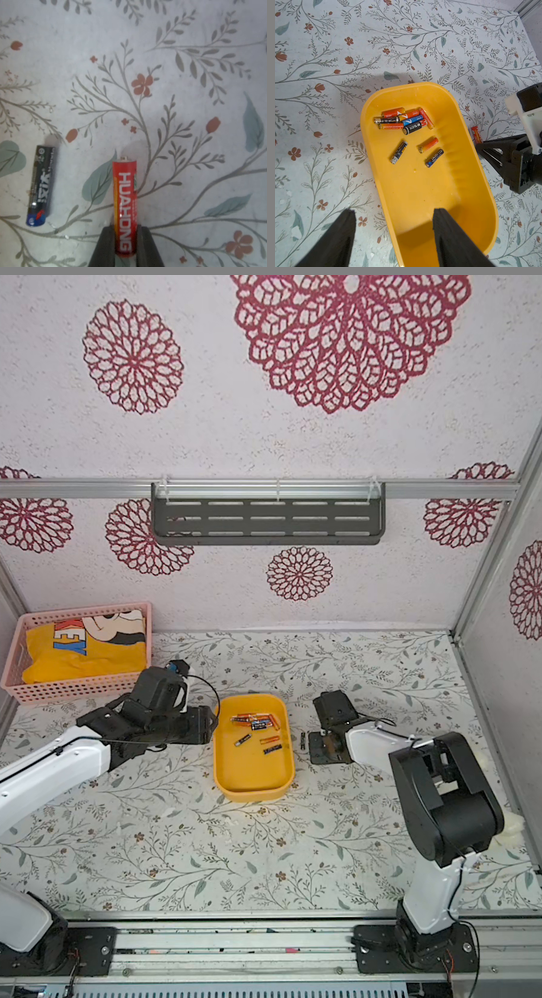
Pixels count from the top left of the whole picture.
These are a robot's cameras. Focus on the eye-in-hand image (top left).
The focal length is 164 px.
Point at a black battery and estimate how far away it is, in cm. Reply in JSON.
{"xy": [40, 185], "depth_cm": 9.1}
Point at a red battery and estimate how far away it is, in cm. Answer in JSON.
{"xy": [125, 201], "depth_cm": 8.6}
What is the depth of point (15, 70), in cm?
10.0
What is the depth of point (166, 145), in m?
0.099
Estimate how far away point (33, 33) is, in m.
0.100
